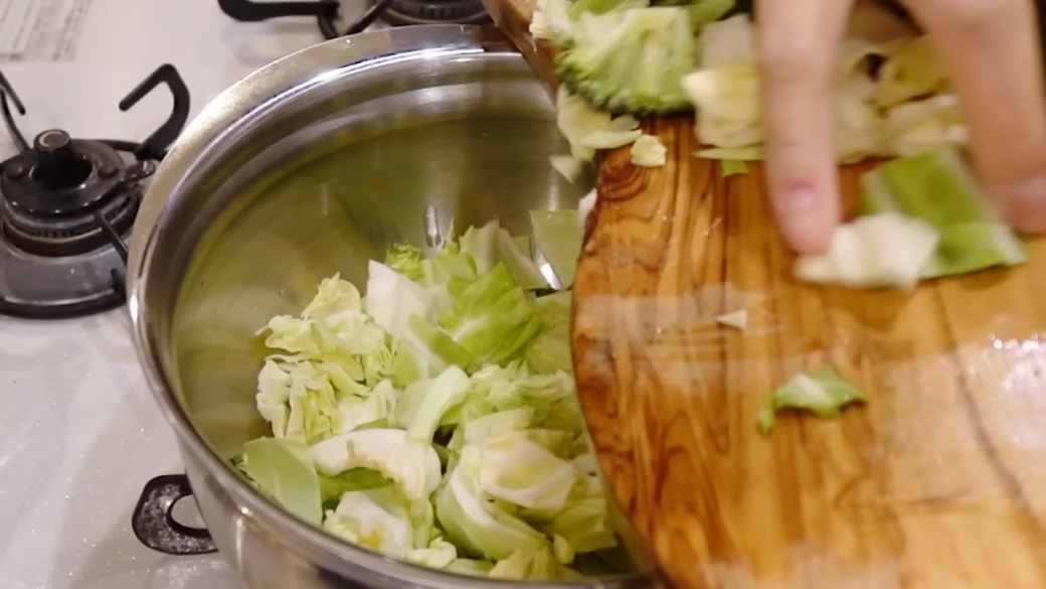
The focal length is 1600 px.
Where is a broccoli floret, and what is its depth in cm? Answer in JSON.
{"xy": [632, 59], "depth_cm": 65.7}
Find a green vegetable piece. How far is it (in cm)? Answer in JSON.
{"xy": [944, 211], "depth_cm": 58.9}
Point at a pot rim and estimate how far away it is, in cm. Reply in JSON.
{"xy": [173, 197], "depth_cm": 68.6}
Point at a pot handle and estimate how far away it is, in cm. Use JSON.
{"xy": [163, 520], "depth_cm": 71.4}
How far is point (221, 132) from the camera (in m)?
0.713
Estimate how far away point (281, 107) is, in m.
0.732
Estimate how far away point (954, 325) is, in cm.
57.0
